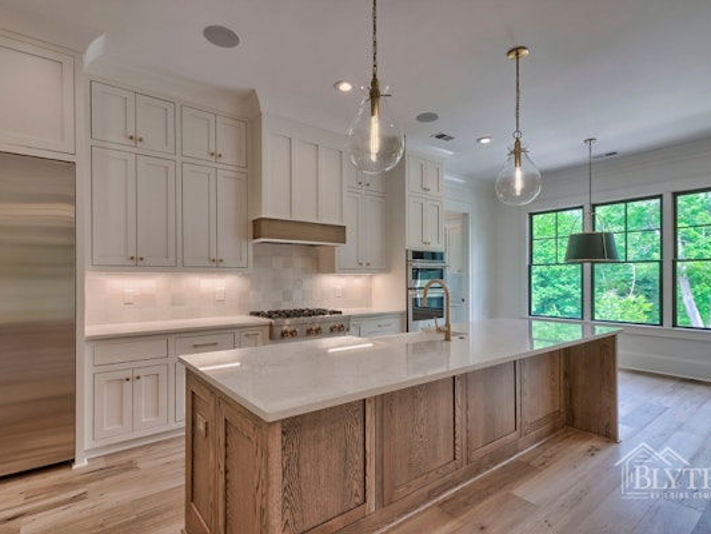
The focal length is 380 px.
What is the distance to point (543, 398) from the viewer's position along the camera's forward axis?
2.91 metres

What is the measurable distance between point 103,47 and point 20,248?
4.91 feet

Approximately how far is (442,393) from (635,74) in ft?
9.72

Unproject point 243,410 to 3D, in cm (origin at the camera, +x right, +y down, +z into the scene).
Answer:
(-41, 52, 140)

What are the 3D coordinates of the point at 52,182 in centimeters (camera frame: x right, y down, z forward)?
(-198, -56, 253)

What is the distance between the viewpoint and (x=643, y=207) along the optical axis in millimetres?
5019

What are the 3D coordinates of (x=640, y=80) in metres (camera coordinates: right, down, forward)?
(2.34, -1.53, 3.11)

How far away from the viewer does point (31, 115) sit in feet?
8.13

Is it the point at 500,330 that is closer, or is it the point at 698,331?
the point at 500,330

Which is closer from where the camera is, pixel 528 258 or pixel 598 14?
pixel 598 14

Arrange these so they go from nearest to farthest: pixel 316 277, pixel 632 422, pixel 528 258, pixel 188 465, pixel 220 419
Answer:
pixel 220 419 < pixel 188 465 < pixel 632 422 < pixel 316 277 < pixel 528 258

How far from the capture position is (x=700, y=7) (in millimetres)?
2230

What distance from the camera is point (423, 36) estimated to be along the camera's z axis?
2549 millimetres

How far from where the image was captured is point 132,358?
284 cm

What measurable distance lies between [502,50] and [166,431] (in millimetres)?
3794

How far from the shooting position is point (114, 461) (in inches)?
106

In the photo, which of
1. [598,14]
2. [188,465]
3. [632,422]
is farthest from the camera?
[632,422]

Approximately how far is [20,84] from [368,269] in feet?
10.8

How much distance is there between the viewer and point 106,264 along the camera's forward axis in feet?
9.70

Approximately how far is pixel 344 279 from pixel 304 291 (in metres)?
0.58

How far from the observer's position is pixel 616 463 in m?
2.57

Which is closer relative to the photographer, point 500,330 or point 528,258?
point 500,330

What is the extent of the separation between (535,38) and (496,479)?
2.87 metres
